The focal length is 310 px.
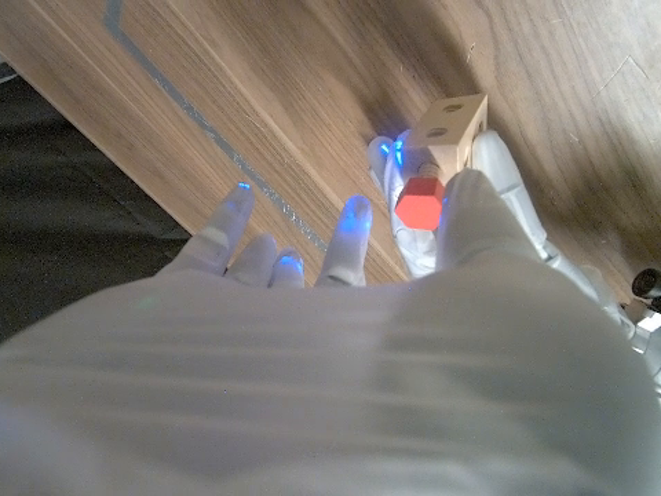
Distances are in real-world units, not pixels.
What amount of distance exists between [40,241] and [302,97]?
1.516 feet

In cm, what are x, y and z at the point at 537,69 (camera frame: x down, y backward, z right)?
(-12.2, -25.0, 15.2)

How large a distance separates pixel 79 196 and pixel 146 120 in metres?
0.193

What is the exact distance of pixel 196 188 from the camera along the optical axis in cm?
48.9

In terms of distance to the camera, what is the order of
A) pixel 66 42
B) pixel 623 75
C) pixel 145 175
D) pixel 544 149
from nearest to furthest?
pixel 623 75, pixel 544 149, pixel 66 42, pixel 145 175

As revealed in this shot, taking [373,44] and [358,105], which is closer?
[373,44]

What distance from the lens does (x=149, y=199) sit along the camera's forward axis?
0.559 meters

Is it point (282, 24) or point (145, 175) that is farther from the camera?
point (145, 175)

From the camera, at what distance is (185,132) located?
1.372 ft

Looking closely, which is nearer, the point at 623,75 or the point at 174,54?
the point at 623,75

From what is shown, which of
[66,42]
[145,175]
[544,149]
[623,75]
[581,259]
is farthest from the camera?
[145,175]

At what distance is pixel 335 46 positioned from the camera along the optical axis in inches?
11.22

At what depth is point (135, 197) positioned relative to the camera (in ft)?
1.789

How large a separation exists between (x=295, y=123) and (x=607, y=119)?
267mm

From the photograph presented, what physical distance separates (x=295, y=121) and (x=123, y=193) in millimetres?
392

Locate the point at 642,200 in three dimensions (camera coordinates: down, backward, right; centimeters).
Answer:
(-3.5, -28.1, 25.3)

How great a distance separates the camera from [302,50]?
0.297m

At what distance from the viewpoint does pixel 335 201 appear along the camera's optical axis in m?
0.401

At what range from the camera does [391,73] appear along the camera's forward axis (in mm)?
284

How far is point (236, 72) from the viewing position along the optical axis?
0.334 meters

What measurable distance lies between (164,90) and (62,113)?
0.902 ft

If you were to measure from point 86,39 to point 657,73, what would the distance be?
22.48 inches

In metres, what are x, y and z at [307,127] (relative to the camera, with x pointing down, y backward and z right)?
(-0.125, -0.347, -0.027)
